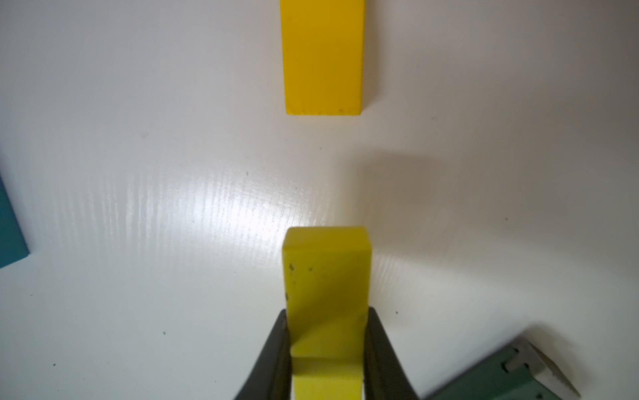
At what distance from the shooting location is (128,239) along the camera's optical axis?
4.78 inches

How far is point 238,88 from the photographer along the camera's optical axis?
97 mm

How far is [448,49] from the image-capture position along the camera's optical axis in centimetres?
9.0

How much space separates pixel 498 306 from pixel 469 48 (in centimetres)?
12.5

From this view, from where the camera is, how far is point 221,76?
0.10 metres

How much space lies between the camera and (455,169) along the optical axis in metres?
0.10

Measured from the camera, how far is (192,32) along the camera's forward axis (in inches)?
3.61

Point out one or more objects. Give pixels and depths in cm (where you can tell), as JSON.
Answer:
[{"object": "yellow stem bar", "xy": [323, 55], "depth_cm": 7.9}, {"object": "lime bar", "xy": [327, 270]}]

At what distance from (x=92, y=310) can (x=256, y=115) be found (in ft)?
0.50

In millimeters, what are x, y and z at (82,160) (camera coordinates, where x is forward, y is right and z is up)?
(110, -120, 16)

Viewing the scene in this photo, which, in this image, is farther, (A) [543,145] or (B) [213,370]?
(B) [213,370]

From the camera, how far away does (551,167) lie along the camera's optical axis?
102 millimetres

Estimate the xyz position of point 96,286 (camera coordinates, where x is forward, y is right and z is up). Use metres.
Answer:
(0.131, -0.134, -0.049)

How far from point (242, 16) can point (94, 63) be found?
6.9cm

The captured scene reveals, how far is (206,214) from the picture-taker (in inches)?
4.56

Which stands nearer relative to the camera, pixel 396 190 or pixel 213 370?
pixel 396 190

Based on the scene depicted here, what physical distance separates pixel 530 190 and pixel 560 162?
1.6cm

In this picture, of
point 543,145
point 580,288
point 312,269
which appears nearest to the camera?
point 312,269
